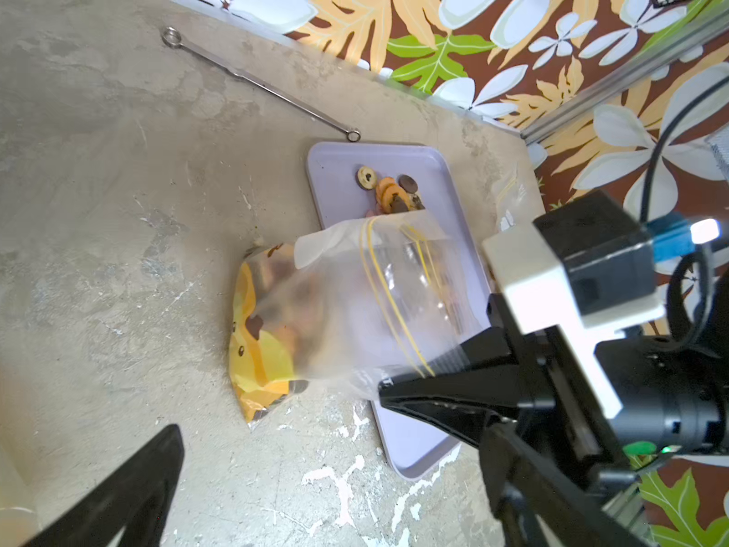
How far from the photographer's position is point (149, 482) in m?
0.07

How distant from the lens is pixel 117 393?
21.5 cm

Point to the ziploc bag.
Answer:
(350, 303)

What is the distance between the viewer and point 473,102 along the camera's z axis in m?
0.66

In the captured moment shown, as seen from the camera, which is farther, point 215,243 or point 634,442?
point 215,243

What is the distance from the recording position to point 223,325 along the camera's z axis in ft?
0.89

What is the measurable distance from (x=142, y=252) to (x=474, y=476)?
45.5 cm

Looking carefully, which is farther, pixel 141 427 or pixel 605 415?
pixel 141 427

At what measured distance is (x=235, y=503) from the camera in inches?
9.71

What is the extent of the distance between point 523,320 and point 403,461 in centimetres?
29.0

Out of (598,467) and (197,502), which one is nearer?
(598,467)

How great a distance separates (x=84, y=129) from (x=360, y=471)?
1.298 feet

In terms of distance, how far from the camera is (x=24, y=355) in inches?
7.45

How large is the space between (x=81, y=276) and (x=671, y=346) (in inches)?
14.96

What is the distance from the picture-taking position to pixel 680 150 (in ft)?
2.02

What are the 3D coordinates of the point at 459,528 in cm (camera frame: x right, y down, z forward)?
(11.2, 28.5, 38.2)

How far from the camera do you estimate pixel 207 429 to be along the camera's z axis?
0.25 meters

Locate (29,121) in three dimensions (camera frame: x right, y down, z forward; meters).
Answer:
(-0.267, -0.114, 0.217)
